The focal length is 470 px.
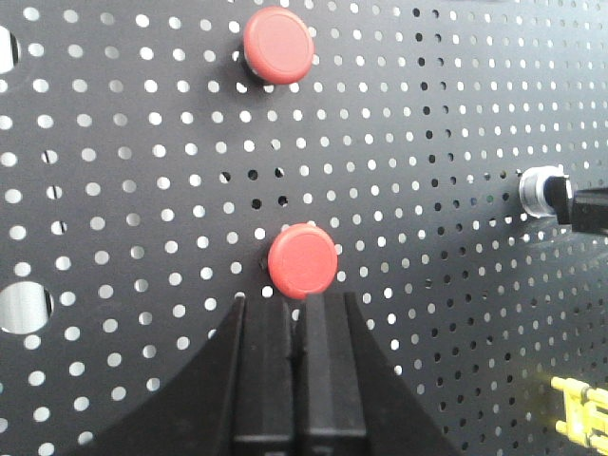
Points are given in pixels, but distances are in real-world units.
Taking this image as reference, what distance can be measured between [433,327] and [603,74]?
10.53 inches

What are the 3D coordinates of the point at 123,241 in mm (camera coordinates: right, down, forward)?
(-79, 16, 217)

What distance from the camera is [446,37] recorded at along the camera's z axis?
311 mm

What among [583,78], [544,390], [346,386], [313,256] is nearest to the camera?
[346,386]

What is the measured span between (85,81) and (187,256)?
0.307 feet

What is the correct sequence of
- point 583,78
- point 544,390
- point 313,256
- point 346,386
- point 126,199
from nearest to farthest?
point 346,386, point 126,199, point 313,256, point 544,390, point 583,78

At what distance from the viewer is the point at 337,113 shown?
27.2 cm

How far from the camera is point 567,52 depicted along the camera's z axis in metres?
0.37

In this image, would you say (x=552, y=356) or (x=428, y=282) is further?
(x=552, y=356)

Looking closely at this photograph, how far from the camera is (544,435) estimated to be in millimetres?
348

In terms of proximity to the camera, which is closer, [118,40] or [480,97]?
[118,40]

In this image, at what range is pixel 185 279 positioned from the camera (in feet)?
0.76

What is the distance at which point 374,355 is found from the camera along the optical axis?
87 mm

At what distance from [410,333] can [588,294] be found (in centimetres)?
18.5

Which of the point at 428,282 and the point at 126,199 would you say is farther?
the point at 428,282

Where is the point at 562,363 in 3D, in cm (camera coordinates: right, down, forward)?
(20.8, 11.9, 36.2)

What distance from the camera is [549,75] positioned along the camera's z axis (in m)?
0.36

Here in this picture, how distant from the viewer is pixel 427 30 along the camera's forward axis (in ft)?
1.00

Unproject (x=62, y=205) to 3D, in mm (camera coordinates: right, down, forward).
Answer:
(-101, -1, 207)

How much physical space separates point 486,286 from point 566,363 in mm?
108

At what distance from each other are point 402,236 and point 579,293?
187 millimetres

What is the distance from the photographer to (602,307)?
0.39 metres
